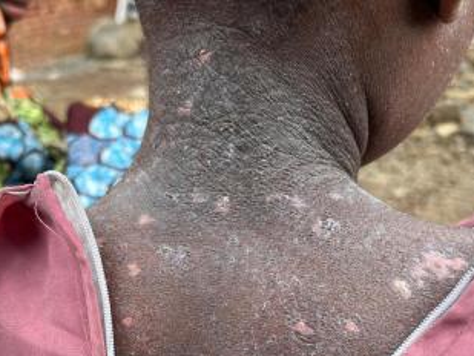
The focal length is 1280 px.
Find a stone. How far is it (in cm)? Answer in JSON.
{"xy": [115, 40], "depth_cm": 427.6}
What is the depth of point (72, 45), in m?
4.428
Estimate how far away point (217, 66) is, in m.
1.213
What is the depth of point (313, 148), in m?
1.226
